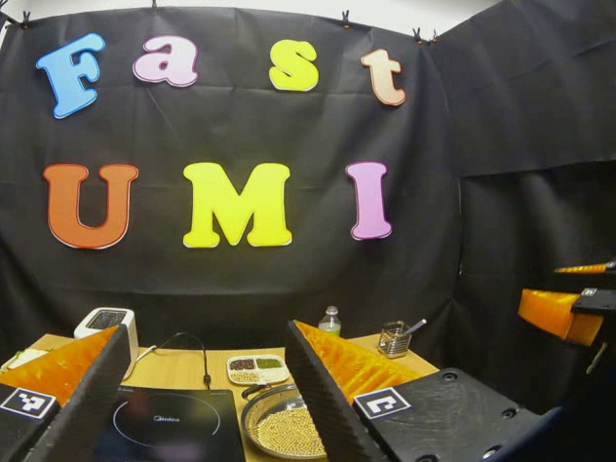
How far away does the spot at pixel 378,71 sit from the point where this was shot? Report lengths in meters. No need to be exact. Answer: 1.06 meters
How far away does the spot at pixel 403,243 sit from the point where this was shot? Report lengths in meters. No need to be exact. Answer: 1.12 meters
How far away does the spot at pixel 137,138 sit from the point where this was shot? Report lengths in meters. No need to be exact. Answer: 0.79 meters
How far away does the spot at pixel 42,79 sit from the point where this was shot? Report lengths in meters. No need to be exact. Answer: 0.64 meters
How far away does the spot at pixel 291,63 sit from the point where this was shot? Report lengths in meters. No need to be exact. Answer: 0.95 meters
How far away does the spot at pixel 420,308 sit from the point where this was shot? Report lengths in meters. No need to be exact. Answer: 1.15 meters
